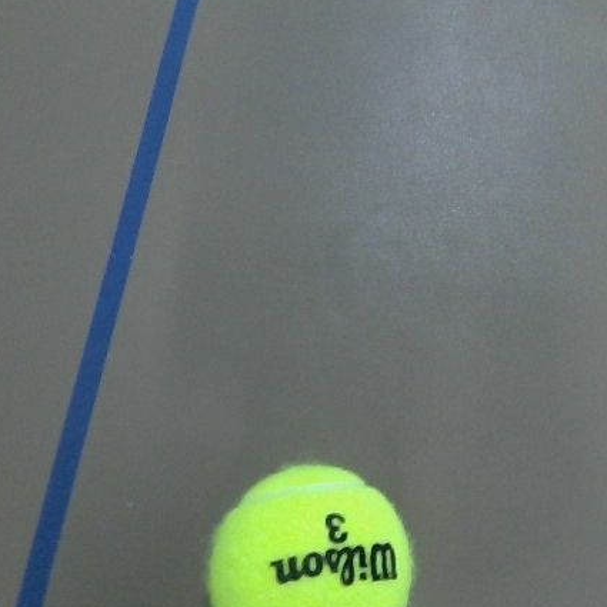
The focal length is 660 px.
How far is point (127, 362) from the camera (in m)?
0.252
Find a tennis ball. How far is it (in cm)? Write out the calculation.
Pixel: (312, 554)
Edge pixels: (212, 555), (410, 555)
Size in the image = 410 - 212 = 198 px
True size: about 6.2 cm
Depth = focal length * true size / size in the image = 660 * 6.2 / 198 = 20.7 cm
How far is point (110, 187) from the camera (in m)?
0.269
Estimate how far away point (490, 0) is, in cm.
29.1
